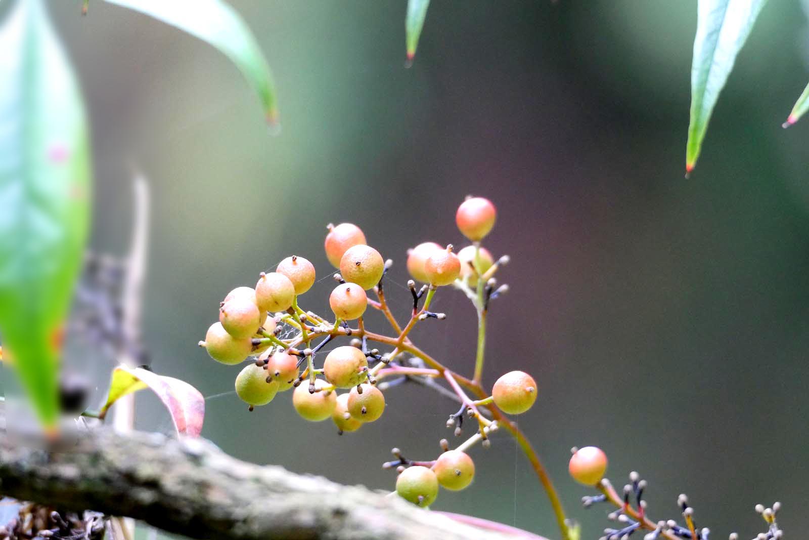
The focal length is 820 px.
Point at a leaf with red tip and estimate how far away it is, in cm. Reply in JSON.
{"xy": [167, 392], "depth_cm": 14.2}
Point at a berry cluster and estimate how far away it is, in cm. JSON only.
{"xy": [365, 363], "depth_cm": 13.9}
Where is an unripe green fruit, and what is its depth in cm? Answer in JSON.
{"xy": [226, 345], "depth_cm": 13.7}
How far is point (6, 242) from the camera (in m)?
0.078
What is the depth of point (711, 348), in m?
0.190
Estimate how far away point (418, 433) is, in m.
0.194
